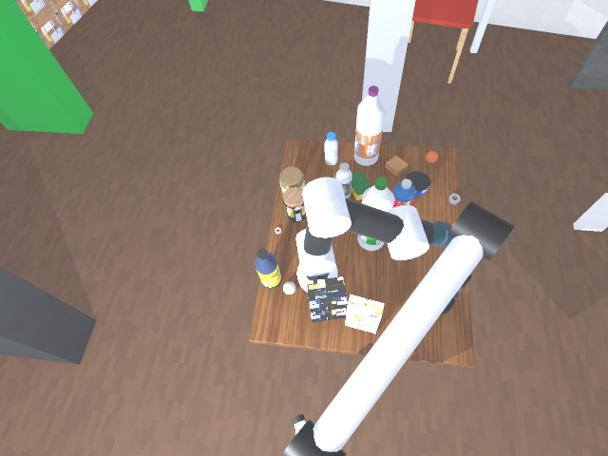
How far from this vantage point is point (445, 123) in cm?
272.1

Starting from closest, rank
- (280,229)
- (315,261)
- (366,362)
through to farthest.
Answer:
1. (366,362)
2. (315,261)
3. (280,229)

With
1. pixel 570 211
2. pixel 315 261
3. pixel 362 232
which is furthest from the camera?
pixel 570 211

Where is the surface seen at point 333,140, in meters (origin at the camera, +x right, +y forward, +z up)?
(0.102, 1.354, 0.299)

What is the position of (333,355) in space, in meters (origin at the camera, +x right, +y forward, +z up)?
(0.151, 2.010, -0.645)

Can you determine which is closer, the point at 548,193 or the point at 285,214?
the point at 285,214

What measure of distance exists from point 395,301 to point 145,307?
5.073 ft

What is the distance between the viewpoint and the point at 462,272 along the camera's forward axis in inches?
24.99

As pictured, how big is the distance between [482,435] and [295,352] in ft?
3.039

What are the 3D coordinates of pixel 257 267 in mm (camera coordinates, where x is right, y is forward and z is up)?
(-129, 1119, -111)

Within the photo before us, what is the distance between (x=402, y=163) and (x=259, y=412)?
1.336 m

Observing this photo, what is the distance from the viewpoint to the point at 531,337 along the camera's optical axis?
1.993m

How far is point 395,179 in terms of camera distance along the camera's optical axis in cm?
140.7

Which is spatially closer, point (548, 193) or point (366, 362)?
point (366, 362)

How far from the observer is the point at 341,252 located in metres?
1.280

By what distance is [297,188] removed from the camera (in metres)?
1.282

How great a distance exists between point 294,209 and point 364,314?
1.357 feet

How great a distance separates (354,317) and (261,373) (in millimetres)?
1094

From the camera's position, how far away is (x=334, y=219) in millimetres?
857

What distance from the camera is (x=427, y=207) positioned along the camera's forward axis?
52.82 inches

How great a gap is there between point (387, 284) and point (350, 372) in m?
0.925

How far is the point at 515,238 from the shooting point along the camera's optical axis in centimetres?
226.5

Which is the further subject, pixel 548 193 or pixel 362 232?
pixel 548 193
